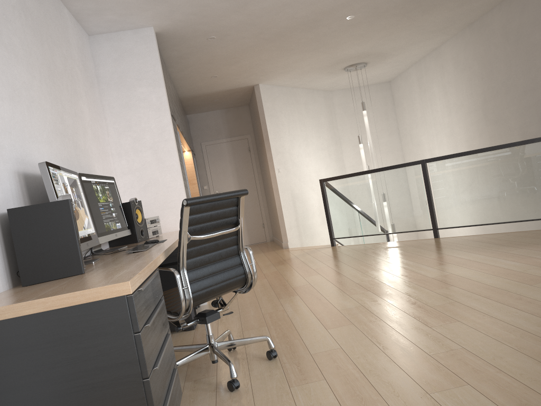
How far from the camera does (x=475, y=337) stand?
2465 millimetres

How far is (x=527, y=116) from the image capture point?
5.60 metres

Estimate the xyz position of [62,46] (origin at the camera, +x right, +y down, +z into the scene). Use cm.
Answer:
(-152, -115, 343)

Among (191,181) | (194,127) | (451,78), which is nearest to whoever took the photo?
(451,78)

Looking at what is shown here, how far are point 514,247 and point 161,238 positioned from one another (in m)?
3.31

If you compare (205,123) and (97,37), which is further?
(205,123)

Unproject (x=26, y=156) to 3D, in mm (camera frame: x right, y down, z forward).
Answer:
(-1245, -236, 2392)

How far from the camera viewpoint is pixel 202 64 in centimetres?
596

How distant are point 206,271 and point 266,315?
53.0 inches

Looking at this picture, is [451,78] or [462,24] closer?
[462,24]

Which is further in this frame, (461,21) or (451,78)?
(451,78)

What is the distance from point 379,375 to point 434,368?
0.84 feet

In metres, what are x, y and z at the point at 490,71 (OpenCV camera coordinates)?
(2.88, -1.72, 6.15)

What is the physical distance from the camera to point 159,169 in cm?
447

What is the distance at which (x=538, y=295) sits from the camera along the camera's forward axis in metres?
2.96

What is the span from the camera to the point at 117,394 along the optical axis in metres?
1.50

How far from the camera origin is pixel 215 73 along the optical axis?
21.2 ft

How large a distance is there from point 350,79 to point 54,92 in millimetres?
6306

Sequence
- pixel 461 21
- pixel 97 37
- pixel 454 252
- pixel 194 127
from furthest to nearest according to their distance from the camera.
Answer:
pixel 194 127, pixel 461 21, pixel 454 252, pixel 97 37

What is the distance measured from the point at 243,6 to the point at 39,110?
2.37 m

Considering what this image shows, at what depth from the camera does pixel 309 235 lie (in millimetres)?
8100

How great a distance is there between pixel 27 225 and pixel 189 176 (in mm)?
5903

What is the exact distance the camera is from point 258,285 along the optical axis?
16.4 feet
